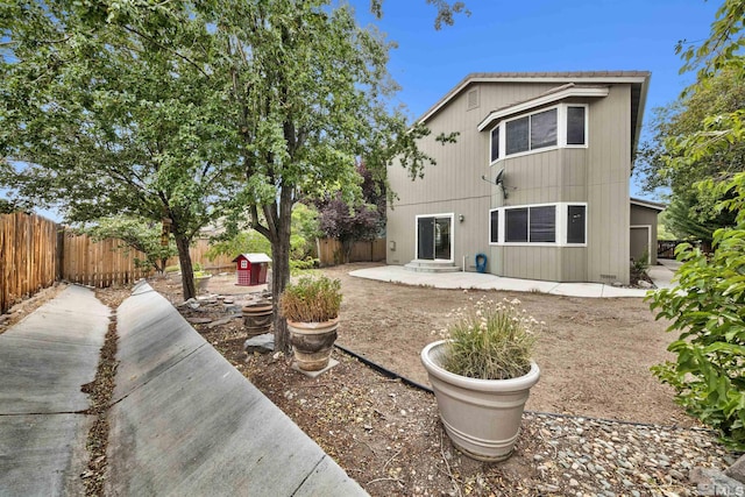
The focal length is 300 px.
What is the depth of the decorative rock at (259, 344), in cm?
379.9
